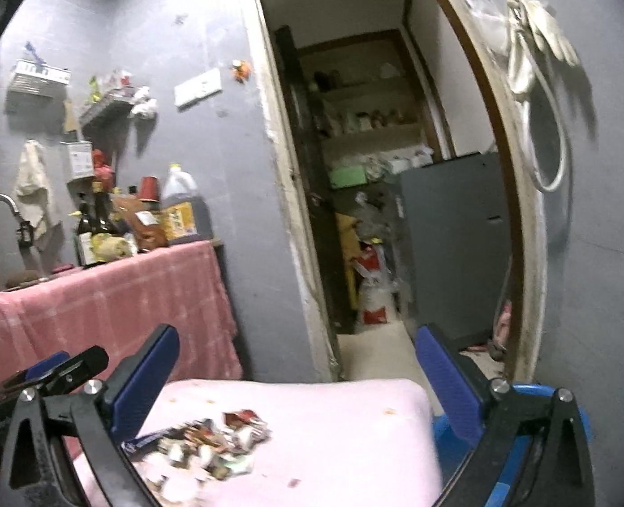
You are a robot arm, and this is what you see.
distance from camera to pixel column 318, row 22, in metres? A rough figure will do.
1.61
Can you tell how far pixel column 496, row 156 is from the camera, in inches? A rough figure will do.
37
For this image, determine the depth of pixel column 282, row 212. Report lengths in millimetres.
751
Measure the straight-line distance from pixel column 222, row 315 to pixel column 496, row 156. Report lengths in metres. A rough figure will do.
1.22
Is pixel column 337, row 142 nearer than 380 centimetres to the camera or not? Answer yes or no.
Yes
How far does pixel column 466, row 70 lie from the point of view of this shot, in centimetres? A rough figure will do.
96
